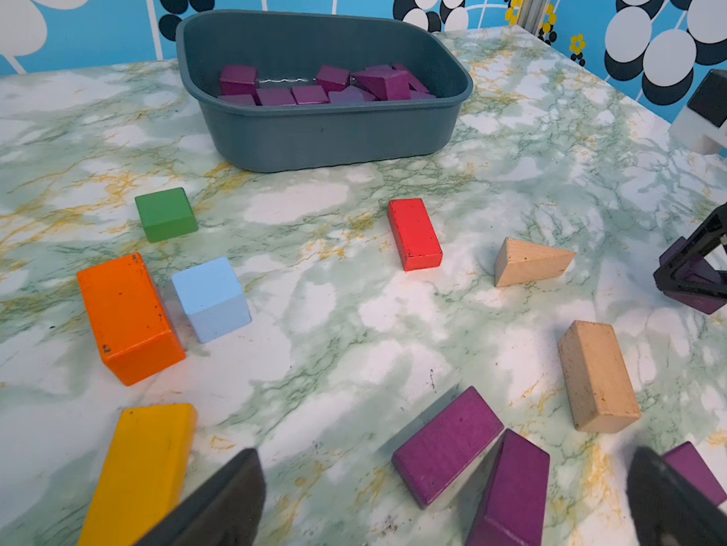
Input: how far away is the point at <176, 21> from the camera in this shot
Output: Its depth is about 43.3 centimetres.
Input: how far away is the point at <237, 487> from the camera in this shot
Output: Its depth is about 9.5 centimetres.
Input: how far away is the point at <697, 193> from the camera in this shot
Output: Its depth is about 37.8 centimetres.
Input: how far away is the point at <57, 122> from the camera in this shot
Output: Its depth is about 36.0 centimetres.
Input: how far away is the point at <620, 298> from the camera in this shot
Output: Its depth is about 28.1 centimetres.
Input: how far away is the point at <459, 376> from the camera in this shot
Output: Its depth is about 24.0 centimetres.
